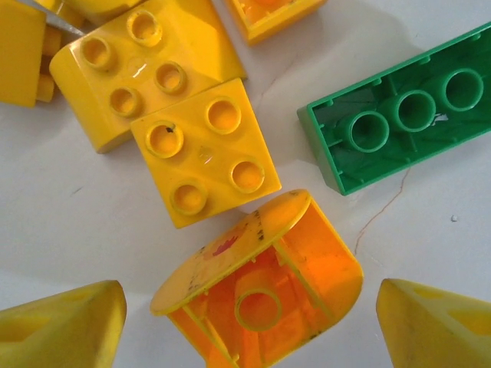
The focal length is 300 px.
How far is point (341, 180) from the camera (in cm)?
10.5
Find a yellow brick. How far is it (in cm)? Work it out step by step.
Pixel: (203, 149)
Edges: (185, 101), (227, 208)
Apparent span = sqrt((227 - 185)^2 + (208 - 101)^2) = 115 px
Actual span: about 2.9 cm
Distance from the camera = focal length * actual span / apparent span = 300 * 2.9 / 115 = 7.6 cm
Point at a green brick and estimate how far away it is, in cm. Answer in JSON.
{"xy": [426, 105], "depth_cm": 9.5}
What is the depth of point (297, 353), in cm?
13.1
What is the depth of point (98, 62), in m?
0.092
